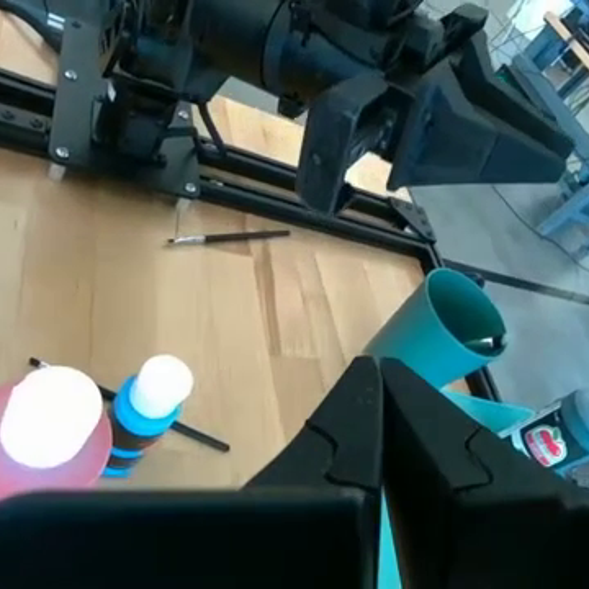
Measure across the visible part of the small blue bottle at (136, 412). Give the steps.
Physical size: about 3.1 cm
Edge pixels: (116, 394), (160, 433)
Size in pixels = sqrt((160 - 116)^2 + (433 - 394)^2) = 59 px
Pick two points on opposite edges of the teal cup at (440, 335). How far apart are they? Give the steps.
Physical size: about 7.5 cm
Edge pixels: (404, 304), (478, 369)
Size in pixels = sqrt((478 - 404)^2 + (369 - 304)^2) = 98 px
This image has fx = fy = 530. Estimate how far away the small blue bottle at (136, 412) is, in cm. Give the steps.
Depth = focal length * physical size / size in pixels = 530 * 3.1 / 59 = 27.8 cm
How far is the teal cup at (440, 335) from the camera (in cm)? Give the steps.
Depth = focal length * physical size / size in pixels = 530 * 7.5 / 98 = 40.6 cm
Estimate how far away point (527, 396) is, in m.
2.157
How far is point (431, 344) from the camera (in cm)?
40.3
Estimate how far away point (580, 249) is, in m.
3.551
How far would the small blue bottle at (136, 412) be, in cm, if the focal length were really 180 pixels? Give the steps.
Depth = focal length * physical size / size in pixels = 180 * 3.1 / 59 = 9.5 cm
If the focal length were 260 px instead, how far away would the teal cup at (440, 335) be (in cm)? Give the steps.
Depth = focal length * physical size / size in pixels = 260 * 7.5 / 98 = 19.9 cm
